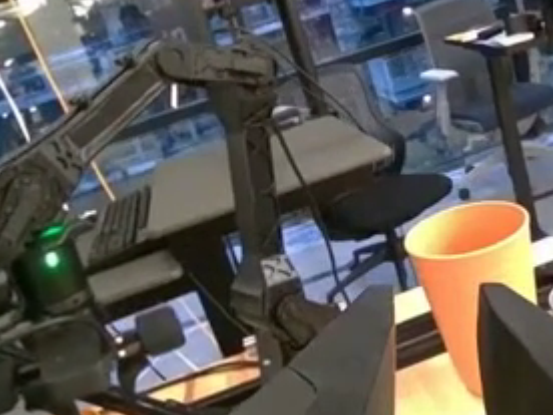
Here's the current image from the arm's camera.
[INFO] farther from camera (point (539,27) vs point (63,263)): Point (539,27).
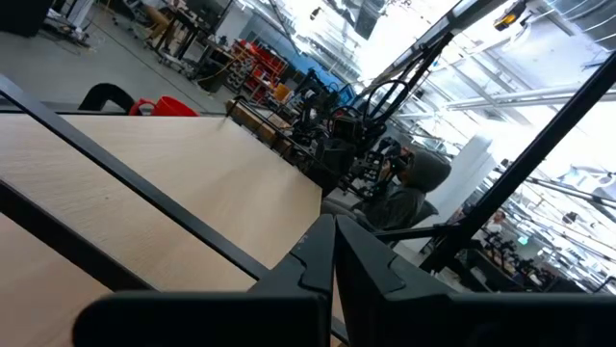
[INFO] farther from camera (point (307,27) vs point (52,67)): Point (307,27).
